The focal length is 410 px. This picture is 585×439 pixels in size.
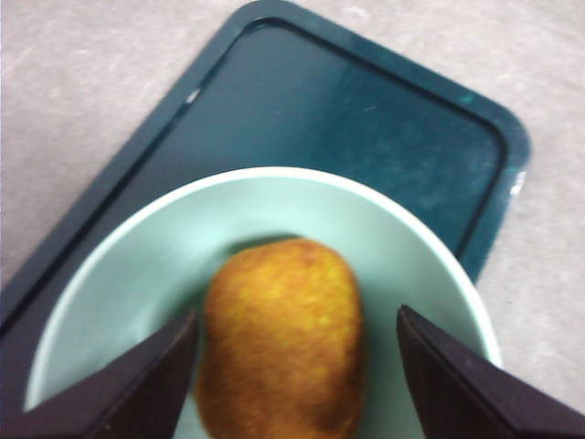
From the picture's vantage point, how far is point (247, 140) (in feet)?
0.648

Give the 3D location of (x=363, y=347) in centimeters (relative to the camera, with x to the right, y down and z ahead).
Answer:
(2.1, 4.1, 13.4)

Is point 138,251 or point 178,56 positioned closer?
point 138,251

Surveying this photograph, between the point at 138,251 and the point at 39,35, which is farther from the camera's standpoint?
the point at 39,35

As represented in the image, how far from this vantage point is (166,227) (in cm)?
12.8

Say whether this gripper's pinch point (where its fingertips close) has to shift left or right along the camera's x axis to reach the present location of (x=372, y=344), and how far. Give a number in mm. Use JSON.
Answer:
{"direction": "right", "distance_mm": 25}

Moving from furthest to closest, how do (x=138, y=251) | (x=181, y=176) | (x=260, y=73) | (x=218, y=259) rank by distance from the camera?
(x=260, y=73) → (x=181, y=176) → (x=218, y=259) → (x=138, y=251)

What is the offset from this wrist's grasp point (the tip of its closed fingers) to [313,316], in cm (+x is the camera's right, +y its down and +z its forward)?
(0.3, -0.1, 0.1)

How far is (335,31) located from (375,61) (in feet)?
0.088

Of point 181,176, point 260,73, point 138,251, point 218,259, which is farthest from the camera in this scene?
point 260,73

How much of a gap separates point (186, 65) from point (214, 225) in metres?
0.113

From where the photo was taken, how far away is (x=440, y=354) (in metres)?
0.092

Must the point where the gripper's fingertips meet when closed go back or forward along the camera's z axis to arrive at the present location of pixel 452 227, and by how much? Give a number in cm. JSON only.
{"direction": "forward", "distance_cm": 6.1}

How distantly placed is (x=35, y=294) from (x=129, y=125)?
3.37 inches

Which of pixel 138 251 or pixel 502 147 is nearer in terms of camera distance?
pixel 138 251

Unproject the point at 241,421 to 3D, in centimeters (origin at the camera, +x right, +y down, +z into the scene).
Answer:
(-1.6, 5.7, 11.8)

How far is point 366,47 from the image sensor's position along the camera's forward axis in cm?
21.4

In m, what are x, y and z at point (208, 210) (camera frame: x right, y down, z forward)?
(-0.029, -0.003, 0.133)

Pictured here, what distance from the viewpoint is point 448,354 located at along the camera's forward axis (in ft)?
0.300

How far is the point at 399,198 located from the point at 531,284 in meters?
0.067

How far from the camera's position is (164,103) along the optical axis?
0.201m

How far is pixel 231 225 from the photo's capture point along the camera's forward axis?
14.3 centimetres

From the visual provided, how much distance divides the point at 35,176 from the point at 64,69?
0.059 metres

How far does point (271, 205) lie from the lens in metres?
0.137

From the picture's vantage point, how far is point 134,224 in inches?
4.71

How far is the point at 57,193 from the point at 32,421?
140mm

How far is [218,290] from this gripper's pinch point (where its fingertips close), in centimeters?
2.9
